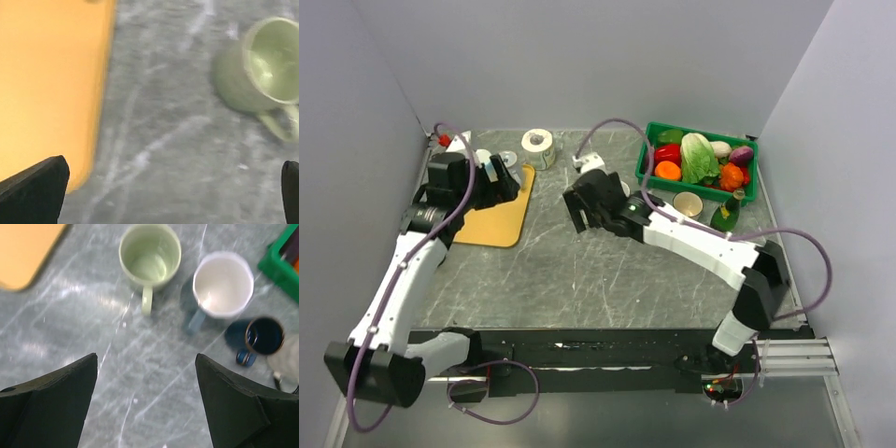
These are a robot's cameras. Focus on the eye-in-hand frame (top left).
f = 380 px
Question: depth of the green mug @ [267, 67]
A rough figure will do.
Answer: ~45 centimetres

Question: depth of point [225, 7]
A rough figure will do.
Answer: ~46 centimetres

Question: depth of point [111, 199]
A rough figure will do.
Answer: ~39 centimetres

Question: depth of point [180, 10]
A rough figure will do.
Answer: ~44 centimetres

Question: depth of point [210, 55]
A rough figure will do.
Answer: ~44 centimetres

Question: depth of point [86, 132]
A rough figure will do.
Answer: ~39 centimetres

